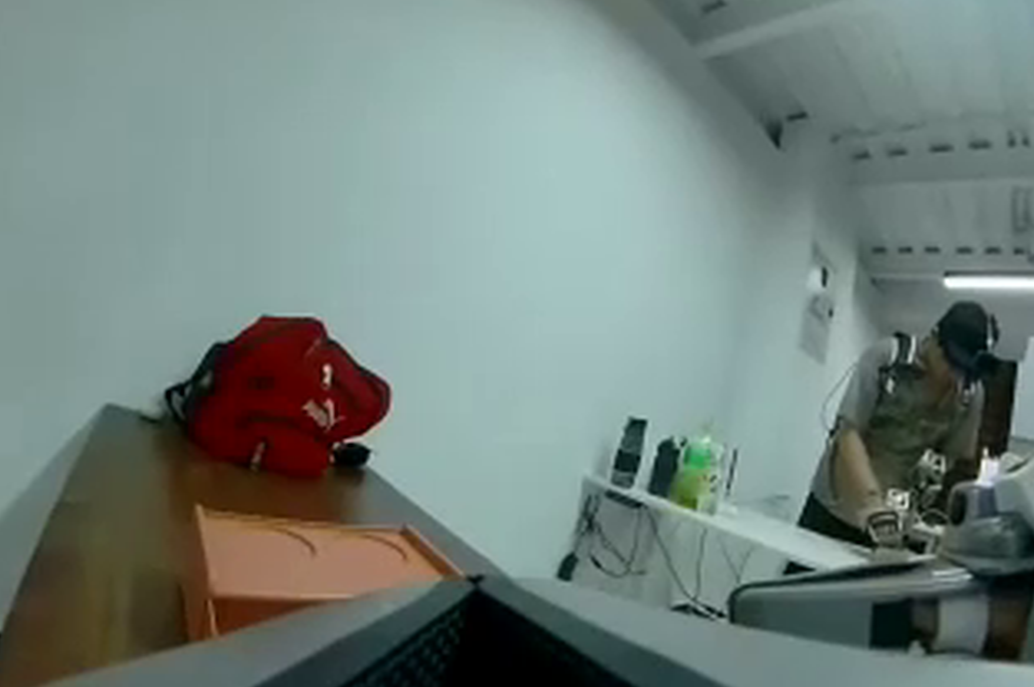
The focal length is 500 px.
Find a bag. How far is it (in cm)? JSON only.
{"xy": [282, 394], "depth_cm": 90.8}
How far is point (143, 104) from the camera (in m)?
0.924
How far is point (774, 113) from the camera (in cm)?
242.6
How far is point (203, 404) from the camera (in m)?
0.927
